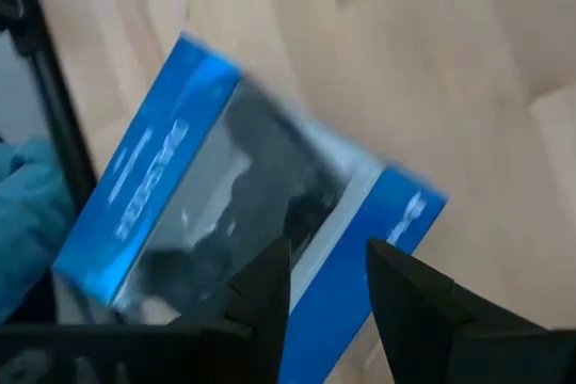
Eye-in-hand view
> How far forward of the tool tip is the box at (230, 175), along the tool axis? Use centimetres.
Around 12.9 cm forward.
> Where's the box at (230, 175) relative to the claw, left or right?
Left.
